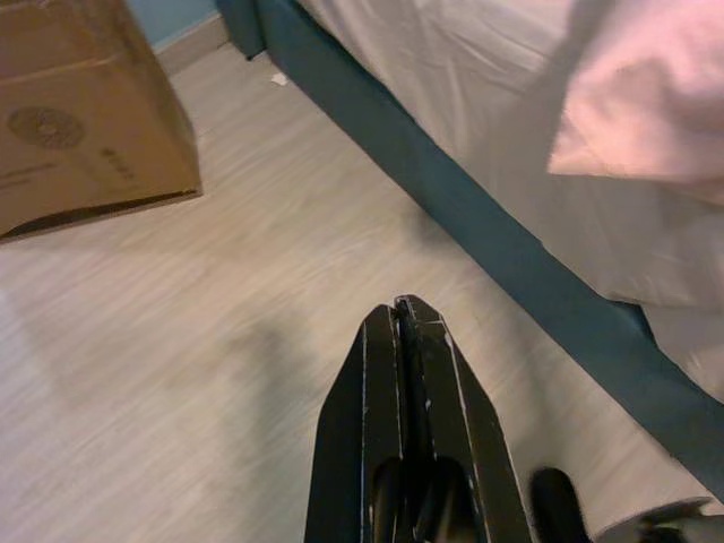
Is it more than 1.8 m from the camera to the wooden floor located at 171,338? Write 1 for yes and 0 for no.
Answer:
0
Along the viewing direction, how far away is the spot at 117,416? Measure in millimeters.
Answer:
Estimated at 717 mm.
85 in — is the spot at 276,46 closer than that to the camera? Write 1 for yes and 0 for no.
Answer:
1
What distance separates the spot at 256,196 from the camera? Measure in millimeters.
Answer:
Around 890 mm.
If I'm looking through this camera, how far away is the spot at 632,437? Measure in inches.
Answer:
About 28.0 in.
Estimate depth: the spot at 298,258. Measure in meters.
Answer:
It's 0.836 m away.
